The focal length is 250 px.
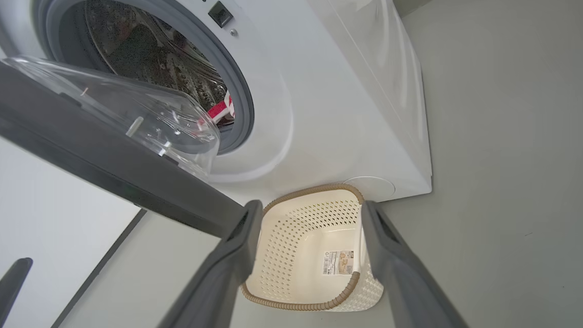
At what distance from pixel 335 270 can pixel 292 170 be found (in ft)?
0.807

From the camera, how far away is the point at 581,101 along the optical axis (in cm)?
40.0

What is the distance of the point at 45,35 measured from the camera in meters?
0.371

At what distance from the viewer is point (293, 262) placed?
0.614 m

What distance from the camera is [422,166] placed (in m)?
0.445

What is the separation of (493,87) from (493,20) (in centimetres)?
24.8

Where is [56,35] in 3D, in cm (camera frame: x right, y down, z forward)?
(-33.3, -18.2, 37.1)

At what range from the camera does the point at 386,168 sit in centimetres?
43.1

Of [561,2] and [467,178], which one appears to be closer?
[467,178]

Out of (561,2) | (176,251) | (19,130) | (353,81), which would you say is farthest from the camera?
(176,251)

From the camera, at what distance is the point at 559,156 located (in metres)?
0.380

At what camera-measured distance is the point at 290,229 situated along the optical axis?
2.060 ft

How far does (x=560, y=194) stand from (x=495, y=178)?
0.094m

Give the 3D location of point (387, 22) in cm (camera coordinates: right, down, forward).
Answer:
(19.1, -28.1, 51.4)

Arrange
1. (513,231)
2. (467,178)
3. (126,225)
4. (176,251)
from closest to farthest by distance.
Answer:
(513,231) < (467,178) < (176,251) < (126,225)

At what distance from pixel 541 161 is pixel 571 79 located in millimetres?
185

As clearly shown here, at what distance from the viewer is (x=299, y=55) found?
297 millimetres

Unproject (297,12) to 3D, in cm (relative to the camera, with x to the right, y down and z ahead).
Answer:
(0.6, -15.0, 26.1)

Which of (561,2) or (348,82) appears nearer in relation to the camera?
(348,82)

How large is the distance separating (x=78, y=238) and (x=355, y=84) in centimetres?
204.2

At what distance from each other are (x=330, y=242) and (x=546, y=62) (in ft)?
1.943

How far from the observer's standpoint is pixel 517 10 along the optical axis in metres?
0.611

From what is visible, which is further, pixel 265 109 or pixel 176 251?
pixel 176 251
